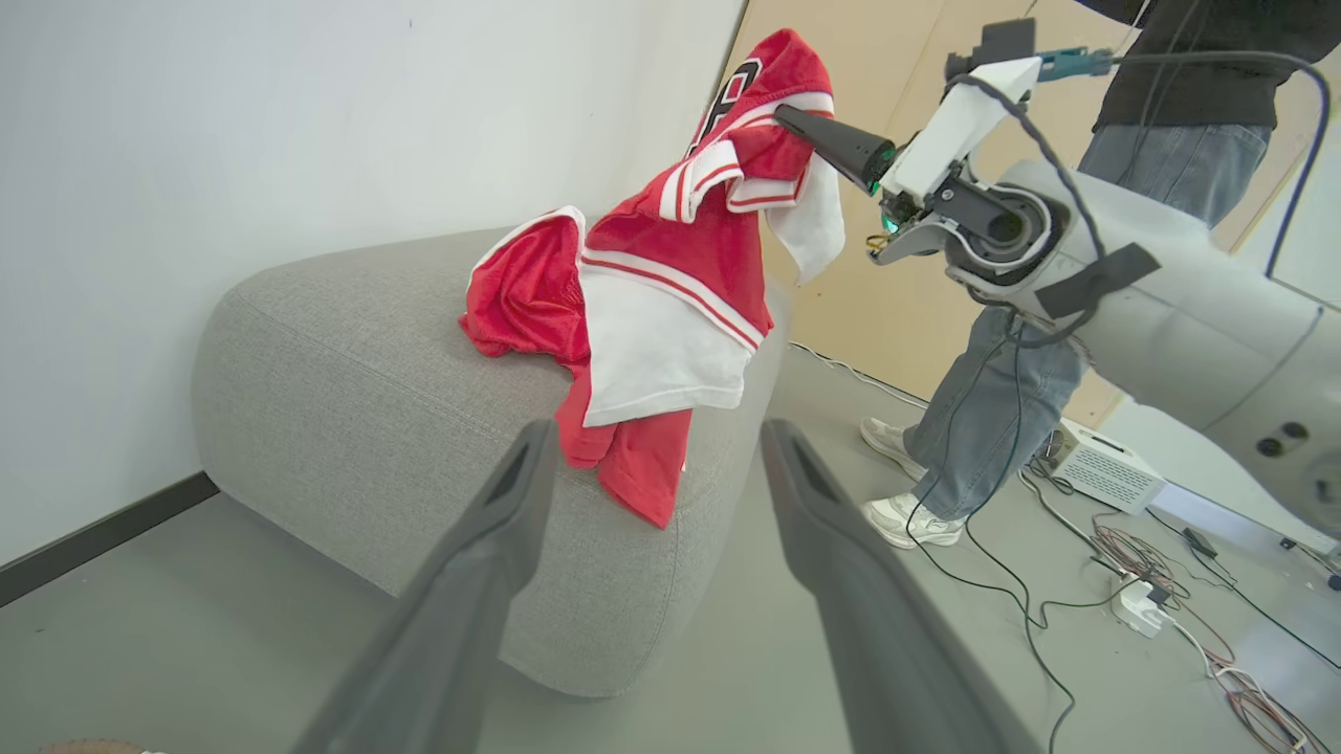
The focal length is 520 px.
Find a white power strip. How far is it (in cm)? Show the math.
Location: (1137, 607)
Opposite edges: (1123, 589), (1160, 629)
Size in pixels = sqrt((1160 - 1123)^2 + (629 - 589)^2) = 54 px
Actual size: about 10.2 cm
Depth = focal length * actual size / size in pixels = 520 * 10.2 / 54 = 98.2 cm
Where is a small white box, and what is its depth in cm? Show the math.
Location: (1105, 470)
Opposite edges: (1090, 496), (1117, 442)
Size in pixels = sqrt((1117 - 1090)^2 + (496 - 442)^2) = 60 px
Actual size: about 18.3 cm
Depth = focal length * actual size / size in pixels = 520 * 18.3 / 60 = 158.6 cm
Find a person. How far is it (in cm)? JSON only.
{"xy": [1005, 387], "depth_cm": 93.9}
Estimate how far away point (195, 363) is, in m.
0.483
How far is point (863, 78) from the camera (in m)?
1.323
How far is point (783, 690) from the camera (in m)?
0.659
